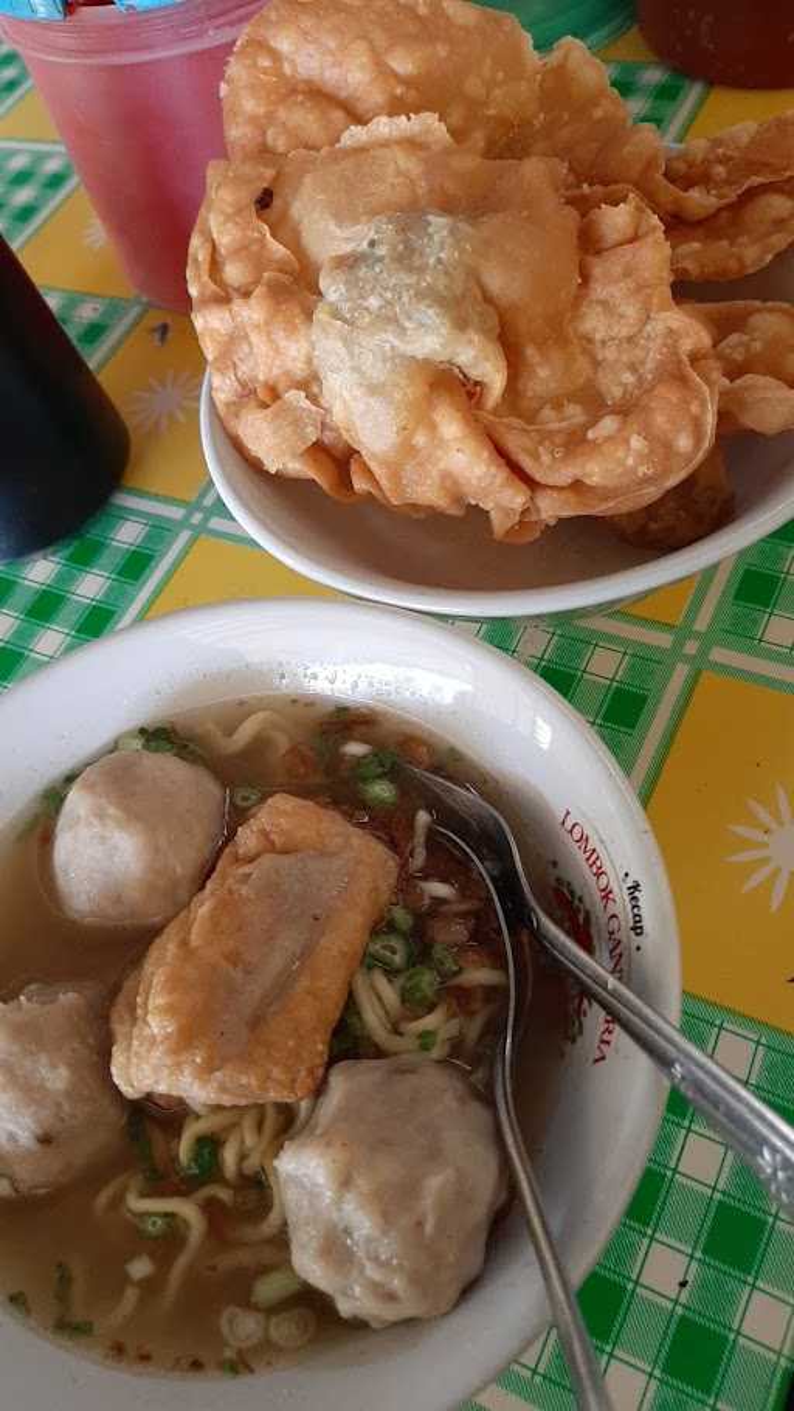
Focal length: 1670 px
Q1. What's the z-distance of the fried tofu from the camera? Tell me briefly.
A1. The depth of the fried tofu is 357 mm.

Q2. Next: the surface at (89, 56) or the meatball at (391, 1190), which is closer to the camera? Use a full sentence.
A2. The surface at (89, 56) and the meatball at (391, 1190) differ in depth, and the closer of them is the meatball at (391, 1190).

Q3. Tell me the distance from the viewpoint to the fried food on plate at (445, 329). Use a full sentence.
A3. The fried food on plate at (445, 329) appears at a camera distance of 359 mm.

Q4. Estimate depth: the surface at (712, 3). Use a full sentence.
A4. The distance between the lens and the surface at (712, 3) is 495 mm.

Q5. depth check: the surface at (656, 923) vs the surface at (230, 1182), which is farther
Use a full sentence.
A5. As for the surface at (656, 923) and the surface at (230, 1182), the farther away is the surface at (230, 1182).

